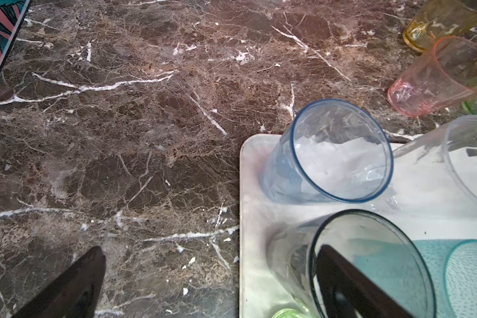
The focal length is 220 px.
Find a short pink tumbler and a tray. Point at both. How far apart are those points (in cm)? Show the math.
Short pink tumbler: at (443, 82), depth ≈ 28.0 cm
Tray: at (264, 217), depth ≈ 28.6 cm
Offset across the image ≈ 28.4 cm
Depth offset = 28.6 - 28.0 = 0.6 cm
Total distance = √(offset across the image² + depth offset²) = √(28.4² + 0.6²) = 28.4 cm
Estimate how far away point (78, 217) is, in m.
0.280
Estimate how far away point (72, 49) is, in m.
0.374
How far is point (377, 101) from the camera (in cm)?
36.2
